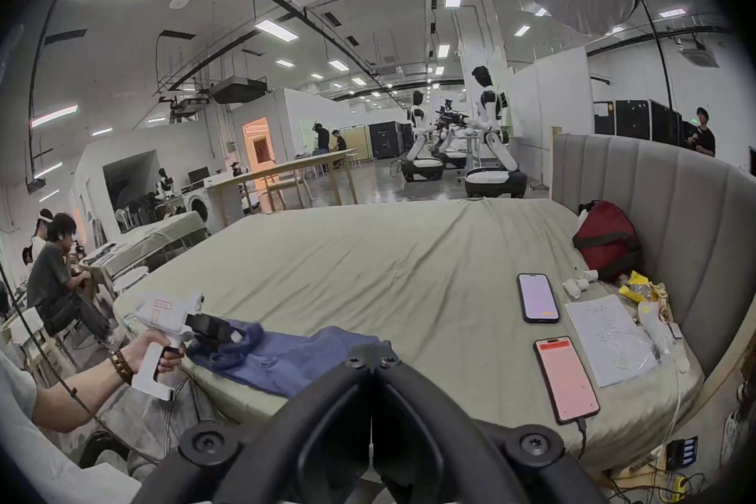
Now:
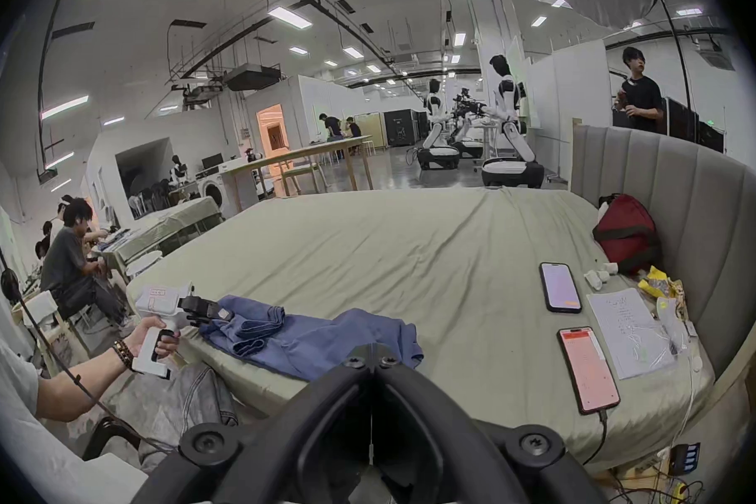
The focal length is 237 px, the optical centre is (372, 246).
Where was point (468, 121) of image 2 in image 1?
[451, 132]
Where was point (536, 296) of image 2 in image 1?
[513, 307]
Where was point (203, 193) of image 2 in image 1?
[189, 207]
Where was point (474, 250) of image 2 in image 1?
[452, 263]
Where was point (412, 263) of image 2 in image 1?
[390, 279]
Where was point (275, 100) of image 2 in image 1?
[261, 114]
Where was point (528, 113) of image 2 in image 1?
[510, 122]
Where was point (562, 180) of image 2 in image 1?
[545, 187]
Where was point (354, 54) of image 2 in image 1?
[339, 66]
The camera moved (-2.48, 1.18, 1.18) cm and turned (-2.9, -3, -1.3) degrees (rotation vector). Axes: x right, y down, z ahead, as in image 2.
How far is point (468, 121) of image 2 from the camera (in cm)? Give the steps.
Same point in image 1: (451, 132)
Lens distortion: too large to triangulate
Estimated depth ≈ 416.9 cm
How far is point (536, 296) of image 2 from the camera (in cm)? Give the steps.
Same point in image 1: (513, 307)
Lens distortion: too large to triangulate
Estimated depth ≈ 41.0 cm
